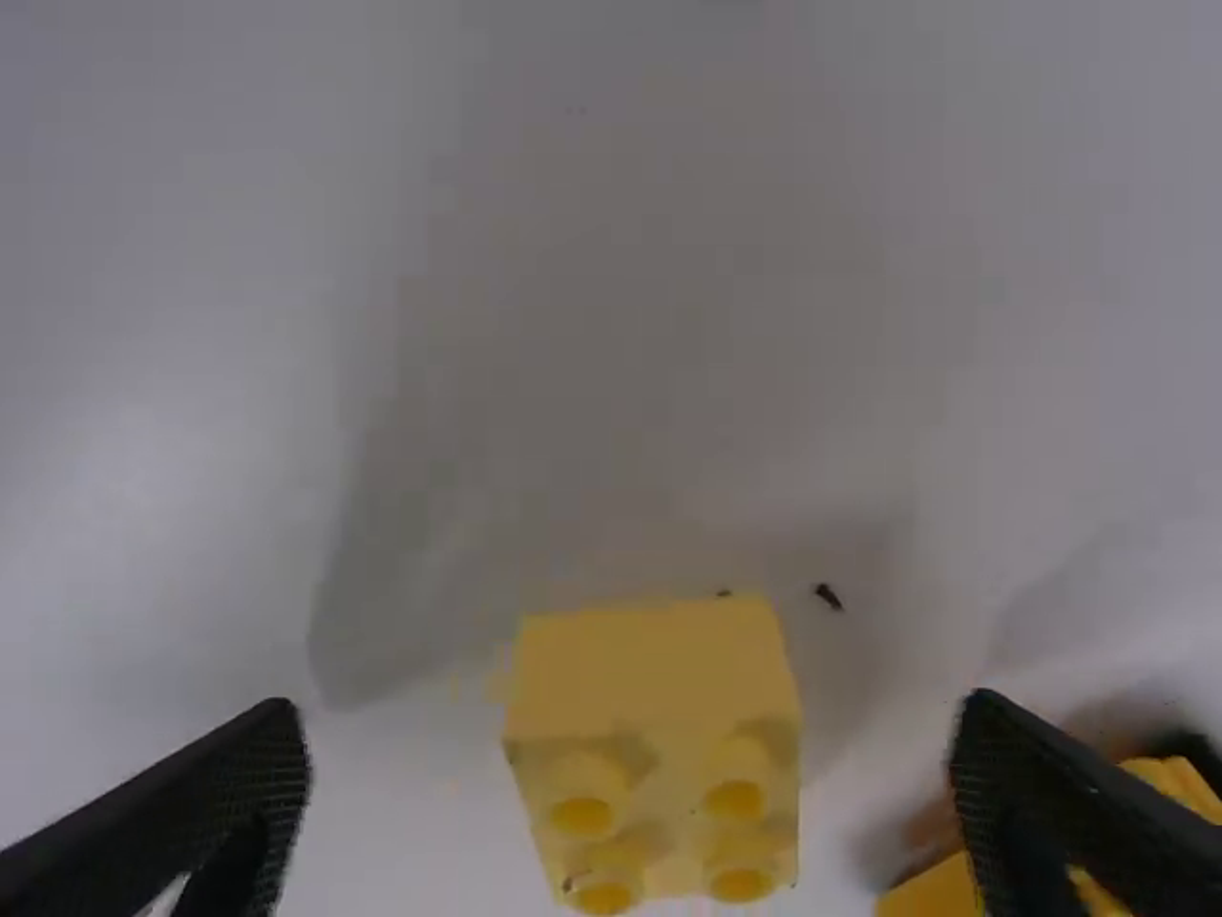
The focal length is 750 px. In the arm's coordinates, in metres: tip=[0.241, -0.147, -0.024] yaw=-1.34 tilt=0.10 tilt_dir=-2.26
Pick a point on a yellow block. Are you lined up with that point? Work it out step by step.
Yellow block: pixel (653, 698)
Spot straight below the gripper: (631, 736)
Gap right in the picture ≈ 0.001 m
Gap up in the picture ≈ 0.019 m
Picture right, in the arm's axes = (cos(yaw), sin(yaw)) = (cos(-1.34), sin(-1.34)) = (0.229, -0.973)
Picture up, in the arm's axes = (-sin(yaw), cos(yaw)) = (0.973, 0.229)
Move = gap right × picture right + gap up × picture up = 0.001 × (0.229, -0.973) + 0.019 × (0.973, 0.229) = (0.019, 0.003) m
New position = tip + move = (0.241, -0.147) + (0.019, 0.003) = (0.260, -0.144) m
Distance to move = √(0.019² + 0.003²) = 0.019 m
Lined up (within 0.02 m)? 0.019 < 0.02, so yes
